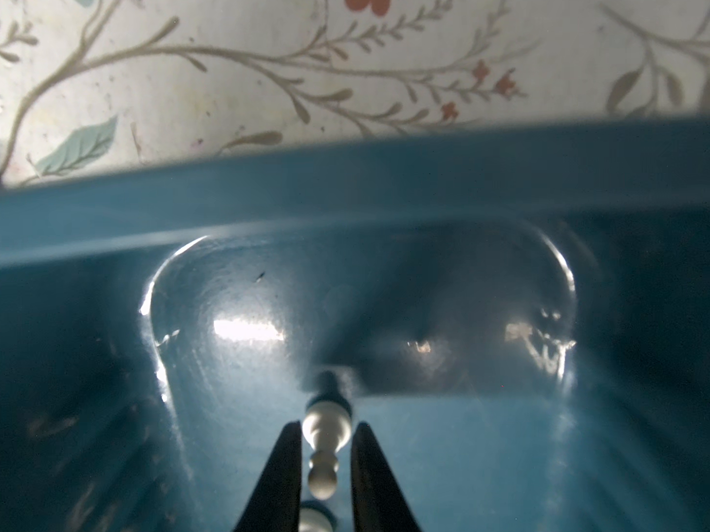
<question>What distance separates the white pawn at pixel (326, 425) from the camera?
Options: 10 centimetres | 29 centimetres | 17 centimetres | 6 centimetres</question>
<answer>10 centimetres</answer>
